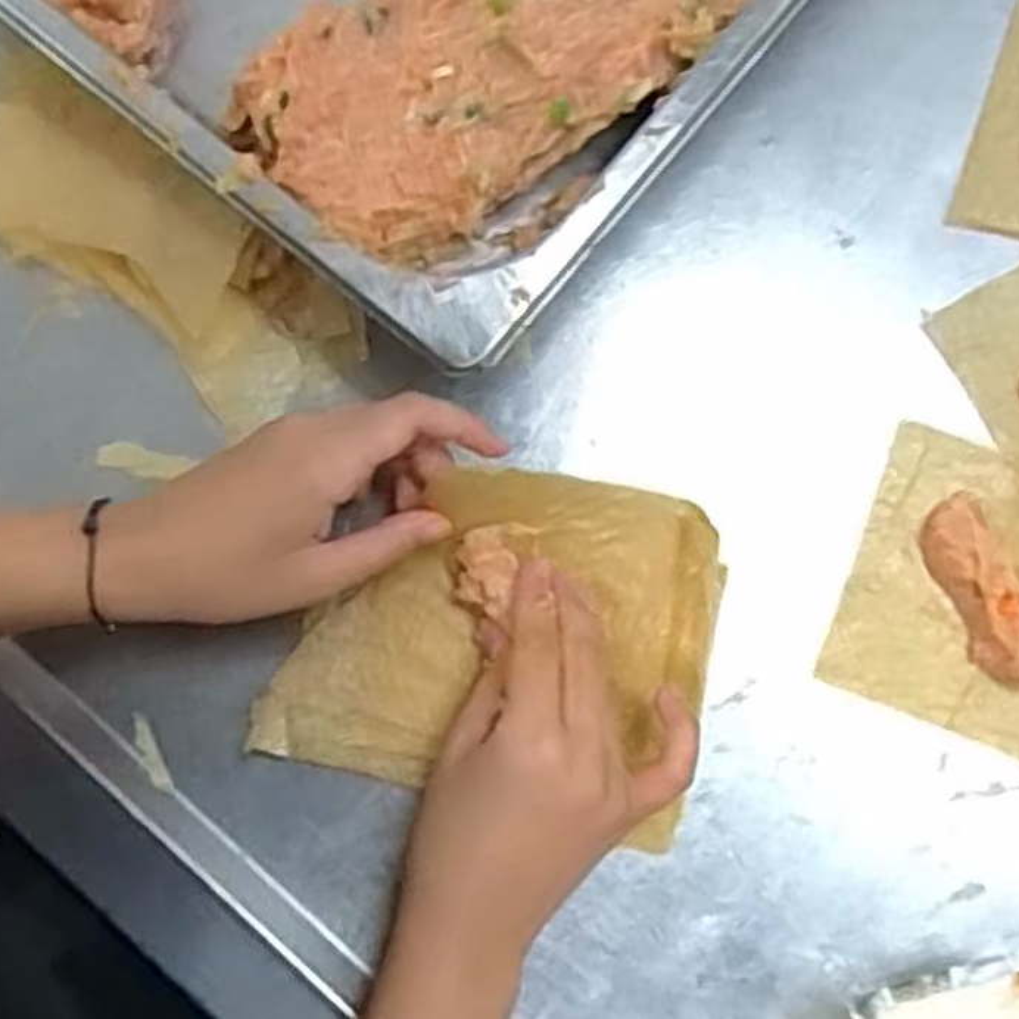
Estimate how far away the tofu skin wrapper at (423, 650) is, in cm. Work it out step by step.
Edges: (256, 698), (704, 698)
Physical size ≈ 17.4 cm
Apparent size = 704 - 256 = 448 px
Focal length ≈ 1160 px
Distance = focal length × physical size / apparent size = 1160 × 17.4 / 448 = 45.1 cm
